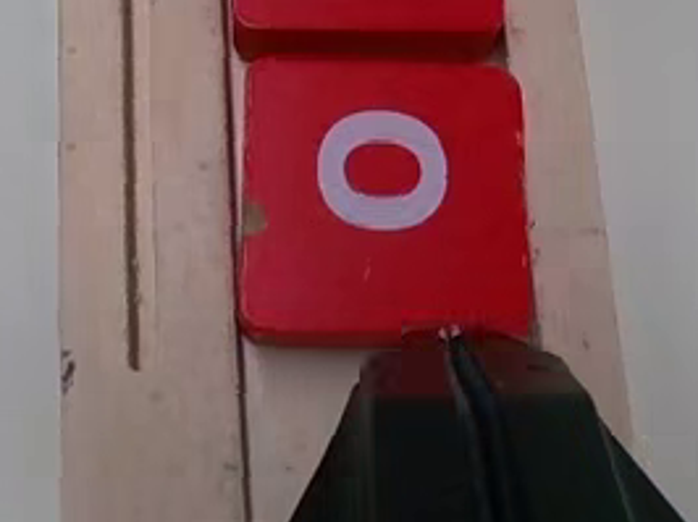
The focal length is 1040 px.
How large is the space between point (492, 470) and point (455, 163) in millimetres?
44

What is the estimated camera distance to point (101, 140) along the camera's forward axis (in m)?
0.108

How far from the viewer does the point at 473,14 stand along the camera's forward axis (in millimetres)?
110

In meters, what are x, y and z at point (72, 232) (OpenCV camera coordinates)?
(-0.028, -0.003, 0.106)

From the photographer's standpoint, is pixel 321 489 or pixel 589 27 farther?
pixel 589 27

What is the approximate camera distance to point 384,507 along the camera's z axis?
66 millimetres

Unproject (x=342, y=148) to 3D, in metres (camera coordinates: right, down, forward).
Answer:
(-0.001, -0.011, 0.104)

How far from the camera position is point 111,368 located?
10.3 centimetres

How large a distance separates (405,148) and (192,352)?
30 mm

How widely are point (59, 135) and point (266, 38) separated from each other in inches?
0.99

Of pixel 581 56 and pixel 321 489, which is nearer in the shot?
pixel 321 489

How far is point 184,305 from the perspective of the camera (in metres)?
0.105

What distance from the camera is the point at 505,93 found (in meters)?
0.108

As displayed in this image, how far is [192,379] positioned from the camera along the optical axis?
10.3cm

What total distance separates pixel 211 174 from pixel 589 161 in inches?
1.62

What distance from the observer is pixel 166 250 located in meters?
0.106

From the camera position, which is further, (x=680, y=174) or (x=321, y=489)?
(x=680, y=174)

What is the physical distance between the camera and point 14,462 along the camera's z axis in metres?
0.105

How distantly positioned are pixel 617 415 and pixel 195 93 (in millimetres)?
55

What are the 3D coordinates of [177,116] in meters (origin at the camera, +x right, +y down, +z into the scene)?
(-0.018, -0.015, 0.109)
